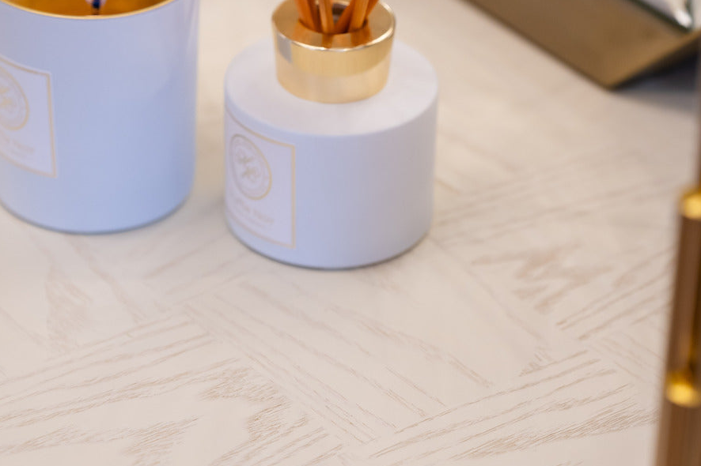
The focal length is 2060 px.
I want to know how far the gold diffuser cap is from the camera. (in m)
0.682 m.
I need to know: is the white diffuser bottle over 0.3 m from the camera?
Yes.
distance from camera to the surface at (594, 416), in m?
0.667 m.
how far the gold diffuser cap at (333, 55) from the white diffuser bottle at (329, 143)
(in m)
0.029 m.
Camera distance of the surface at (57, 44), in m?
0.674 m.
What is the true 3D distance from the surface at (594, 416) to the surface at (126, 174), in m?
0.183 m.
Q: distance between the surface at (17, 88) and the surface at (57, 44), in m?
0.026 m.
